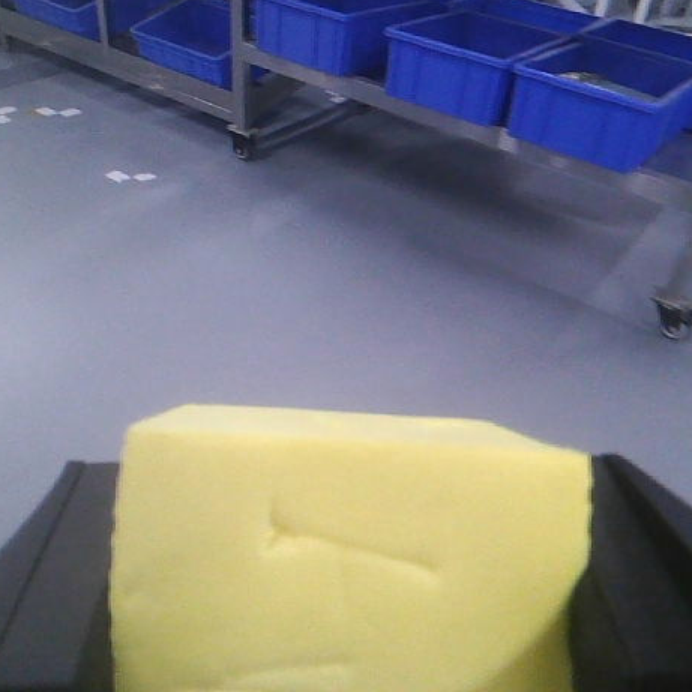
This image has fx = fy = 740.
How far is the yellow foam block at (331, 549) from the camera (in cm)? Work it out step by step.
Physical size ≈ 5.8 cm
Edges: (114, 549), (587, 549)
Size in pixels = 587 - 114 = 473 px
Depth = focal length · physical size / size in pixels = 740 · 5.8 / 473 = 9.1 cm
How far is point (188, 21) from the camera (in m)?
2.713
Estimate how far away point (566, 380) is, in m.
1.695
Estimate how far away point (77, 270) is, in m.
1.890
